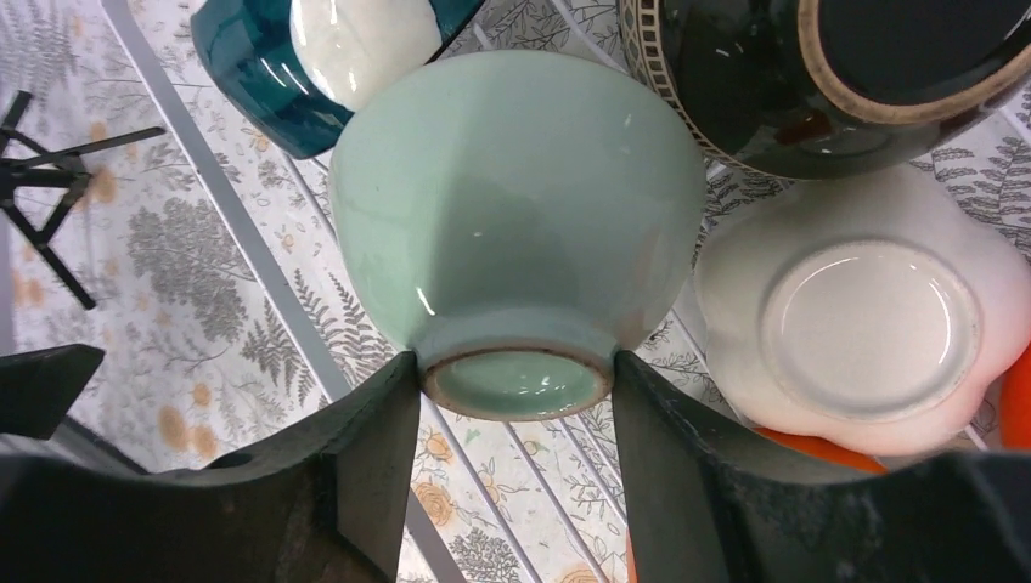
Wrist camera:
Is a dark patterned bowl in the frame? Yes.
Give a pixel on a teal bowl, and its distance along the optical axis in centimeters. Don't guess: give "missing" if it isn't shown. column 258, row 71, 16 centimeters
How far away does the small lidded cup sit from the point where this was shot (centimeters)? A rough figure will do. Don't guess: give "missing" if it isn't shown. missing
Give the pixel coordinates of a white bowl. Don't guess: give "missing" if it isn't shown. column 863, row 316
Find the pale green bowl and give the pixel. Don't guess: give "missing" if it isn't shown. column 511, row 207
